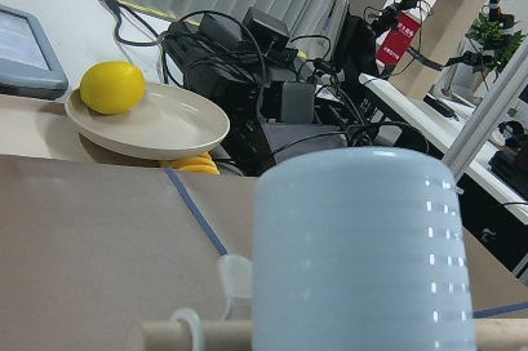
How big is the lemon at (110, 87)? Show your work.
True span ≈ 7.6 cm
Edge pixels: (79, 87), (143, 87)
Span in the image = 143 − 79 = 64 px
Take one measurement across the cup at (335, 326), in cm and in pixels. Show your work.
True span ≈ 5.3 cm
Edge pixels: (254, 329), (472, 323)
Span in the image = √((472 − 254)² + (329 − 323)²) = 218 px
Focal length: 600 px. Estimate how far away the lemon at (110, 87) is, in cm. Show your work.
Distance from the camera = focal length × true span ÷ span in the image = 600 × 7.6 ÷ 64 = 71.2 cm
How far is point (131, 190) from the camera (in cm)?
54.6
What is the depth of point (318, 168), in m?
0.138
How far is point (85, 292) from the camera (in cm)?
41.6
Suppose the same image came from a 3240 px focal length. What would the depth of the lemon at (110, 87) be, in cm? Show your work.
Distance from the camera = focal length × true span ÷ span in the image = 3240 × 7.6 ÷ 64 = 384.8 cm
